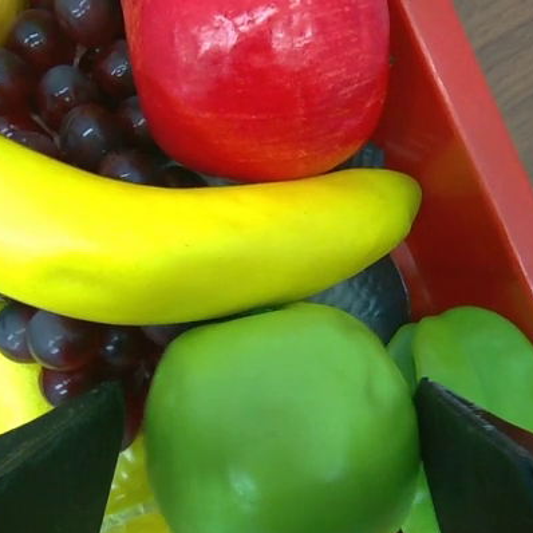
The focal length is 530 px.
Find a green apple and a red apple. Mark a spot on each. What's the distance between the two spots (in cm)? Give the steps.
Green apple: pixel (281, 441), depth ≈ 11.5 cm
Red apple: pixel (253, 75), depth ≈ 12.7 cm
Difference across the image ≈ 8.6 cm
Depth difference = 12.7 − 11.5 = 1.2 cm
Distance = √(difference across the image² + depth difference²) = √(8.6² + 1.2²) = 8.7 cm
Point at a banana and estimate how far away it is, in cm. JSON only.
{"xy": [142, 233], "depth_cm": 12.1}
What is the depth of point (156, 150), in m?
0.175
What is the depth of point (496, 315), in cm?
17.2
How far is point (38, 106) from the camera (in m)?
0.175
